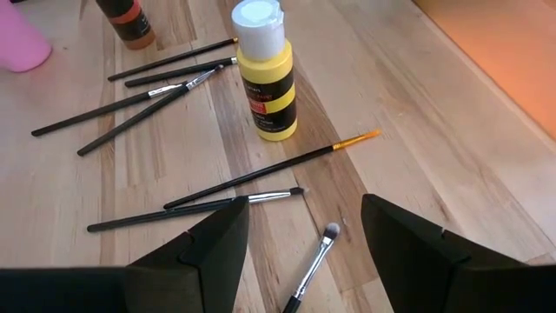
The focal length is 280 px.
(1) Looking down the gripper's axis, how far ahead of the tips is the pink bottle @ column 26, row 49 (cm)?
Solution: About 20.9 centimeters.
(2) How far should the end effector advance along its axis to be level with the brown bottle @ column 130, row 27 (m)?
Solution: About 0.210 meters.
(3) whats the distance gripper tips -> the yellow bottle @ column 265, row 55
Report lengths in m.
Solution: About 0.090 meters.
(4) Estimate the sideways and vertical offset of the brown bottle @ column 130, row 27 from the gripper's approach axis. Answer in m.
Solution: Left: 0.164 meters, then up: 0.078 meters.
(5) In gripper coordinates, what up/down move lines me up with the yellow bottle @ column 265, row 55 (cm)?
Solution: Up: 5.3 centimeters.
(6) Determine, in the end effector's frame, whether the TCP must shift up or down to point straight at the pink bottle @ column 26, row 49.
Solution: Up.
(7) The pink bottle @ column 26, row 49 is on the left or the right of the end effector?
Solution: Left.
